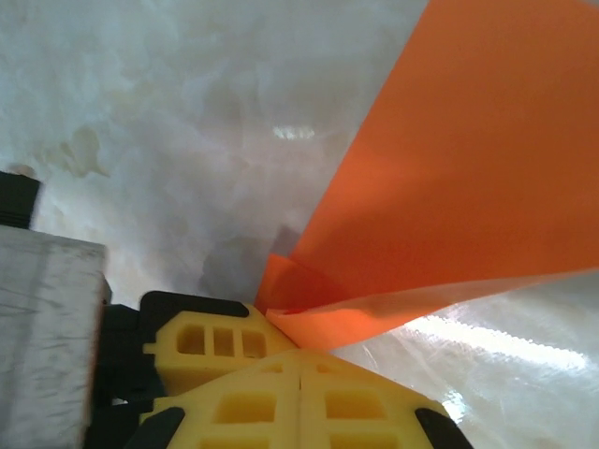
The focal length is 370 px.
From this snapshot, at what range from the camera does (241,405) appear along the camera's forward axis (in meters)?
0.072

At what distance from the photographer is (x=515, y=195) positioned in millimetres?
96

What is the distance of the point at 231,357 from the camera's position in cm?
12.4

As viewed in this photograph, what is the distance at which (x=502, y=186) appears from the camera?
97 millimetres

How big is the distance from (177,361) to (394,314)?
2.77 inches

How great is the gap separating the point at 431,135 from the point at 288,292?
0.076 m

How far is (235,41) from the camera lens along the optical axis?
130mm

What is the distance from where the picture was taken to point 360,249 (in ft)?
0.407

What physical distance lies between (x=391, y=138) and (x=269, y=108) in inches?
1.82

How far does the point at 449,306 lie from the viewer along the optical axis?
0.115 meters

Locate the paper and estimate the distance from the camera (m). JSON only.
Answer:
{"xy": [449, 187], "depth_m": 0.104}

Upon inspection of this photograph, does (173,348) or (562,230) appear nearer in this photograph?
(562,230)

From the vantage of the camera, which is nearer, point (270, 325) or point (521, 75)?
point (521, 75)

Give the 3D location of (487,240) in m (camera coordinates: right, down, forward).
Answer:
(0.052, 0.003, 0.102)

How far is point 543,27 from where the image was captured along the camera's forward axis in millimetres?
84

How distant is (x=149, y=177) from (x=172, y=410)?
0.134 meters

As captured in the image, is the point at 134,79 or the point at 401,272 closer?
the point at 401,272

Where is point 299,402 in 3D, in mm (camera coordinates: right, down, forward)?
(0, 31, 65)
